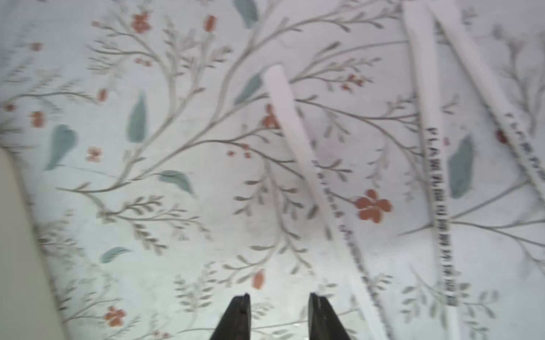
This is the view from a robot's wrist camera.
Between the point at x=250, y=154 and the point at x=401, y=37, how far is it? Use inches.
About 4.2 inches
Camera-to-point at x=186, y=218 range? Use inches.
About 6.2 inches
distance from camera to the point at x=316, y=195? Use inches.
About 5.7 inches
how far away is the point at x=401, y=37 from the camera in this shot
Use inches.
About 5.4 inches
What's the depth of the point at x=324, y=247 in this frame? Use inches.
About 5.7 inches
